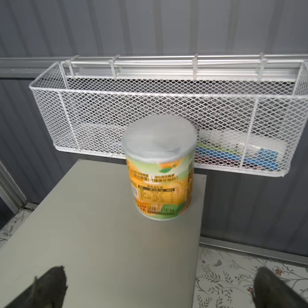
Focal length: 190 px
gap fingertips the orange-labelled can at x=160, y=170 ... 95 mm
